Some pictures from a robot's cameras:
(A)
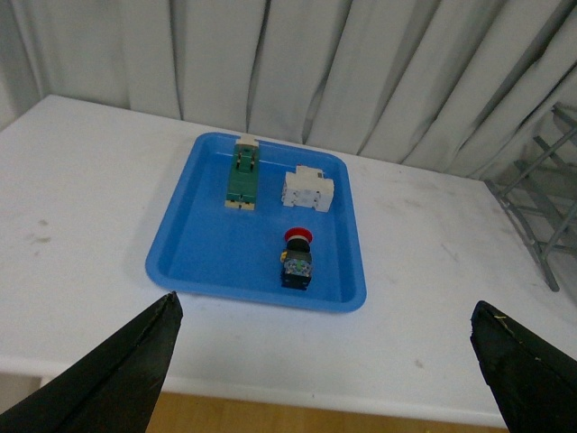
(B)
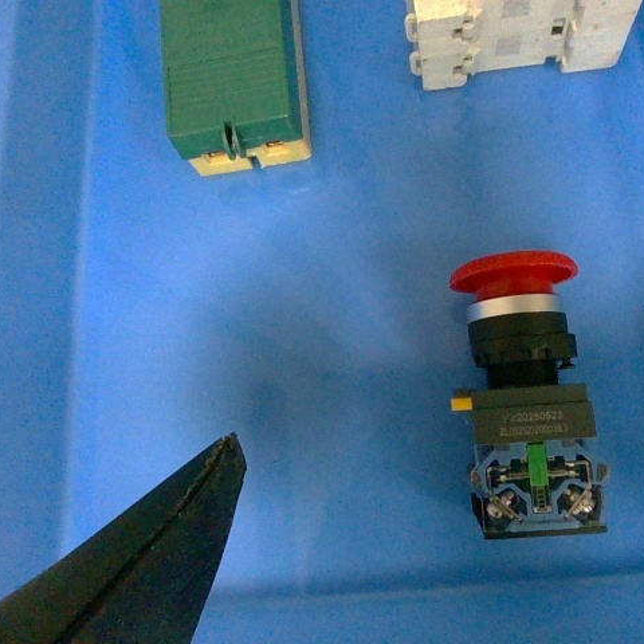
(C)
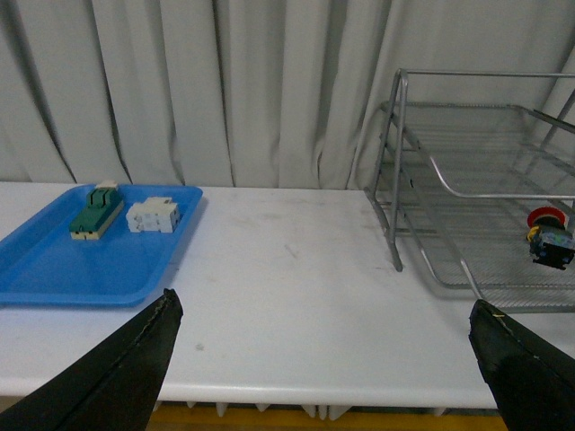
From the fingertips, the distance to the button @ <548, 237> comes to 40.5 cm.
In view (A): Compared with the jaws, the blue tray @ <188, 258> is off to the left.
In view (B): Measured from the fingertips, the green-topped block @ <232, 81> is 14.6 cm away.
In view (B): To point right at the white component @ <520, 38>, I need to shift 3.3 cm right and 6.5 cm up.
